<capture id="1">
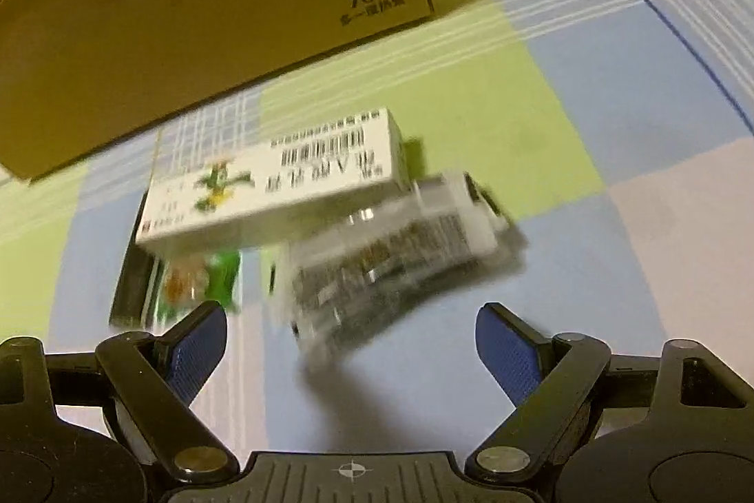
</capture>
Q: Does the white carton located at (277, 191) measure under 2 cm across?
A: no
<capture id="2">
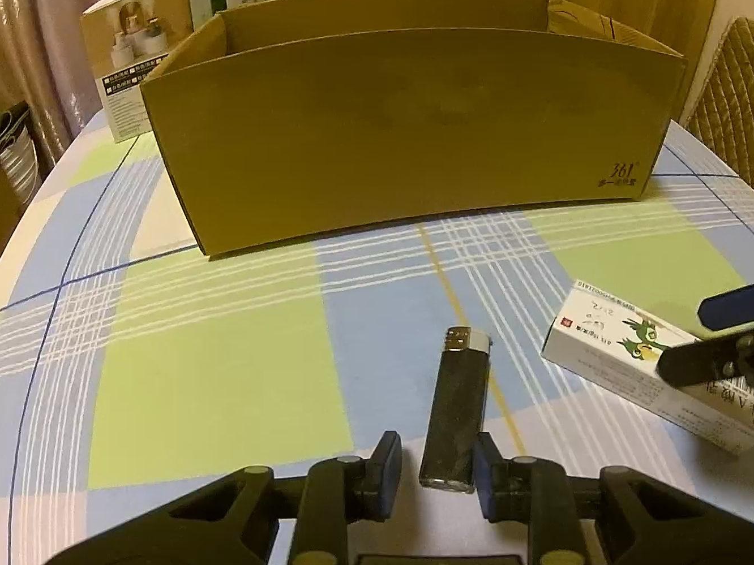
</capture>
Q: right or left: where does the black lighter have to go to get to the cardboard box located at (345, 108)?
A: left
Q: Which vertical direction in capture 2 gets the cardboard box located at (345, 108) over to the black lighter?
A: down
